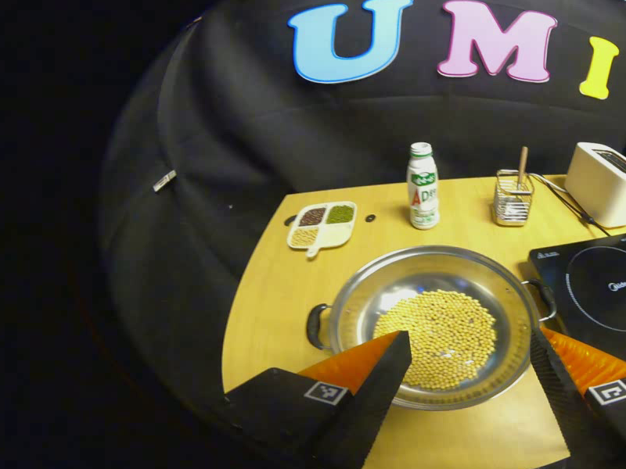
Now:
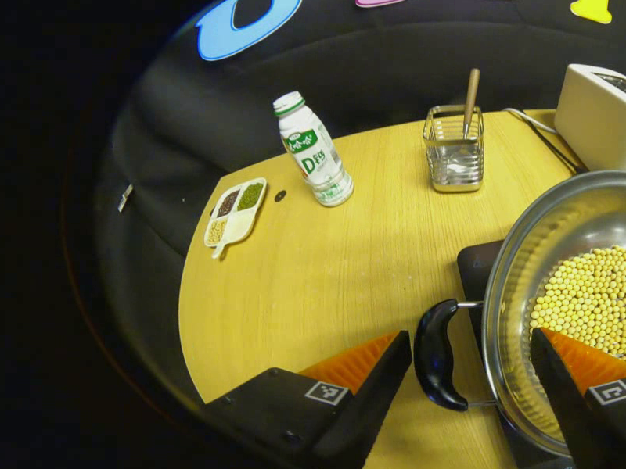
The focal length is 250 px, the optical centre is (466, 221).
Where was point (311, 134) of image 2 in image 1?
[433, 175]
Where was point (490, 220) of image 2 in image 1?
[534, 245]
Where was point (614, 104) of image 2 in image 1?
[603, 171]
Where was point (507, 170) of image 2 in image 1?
[538, 214]
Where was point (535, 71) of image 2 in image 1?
[551, 145]
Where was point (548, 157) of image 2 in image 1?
[562, 207]
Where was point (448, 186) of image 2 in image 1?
[507, 221]
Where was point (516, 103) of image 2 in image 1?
[536, 169]
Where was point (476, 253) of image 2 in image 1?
[540, 251]
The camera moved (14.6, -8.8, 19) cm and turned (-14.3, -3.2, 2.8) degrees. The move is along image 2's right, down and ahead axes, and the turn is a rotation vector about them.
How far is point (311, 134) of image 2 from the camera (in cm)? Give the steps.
Same point in image 1: (433, 175)
Lens distortion: too large to triangulate
Depth by eye ~ 25.6 cm
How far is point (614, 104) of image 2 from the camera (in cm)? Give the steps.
Same point in image 1: (603, 171)
Lens distortion: too large to triangulate
Depth by eye ~ 27.2 cm
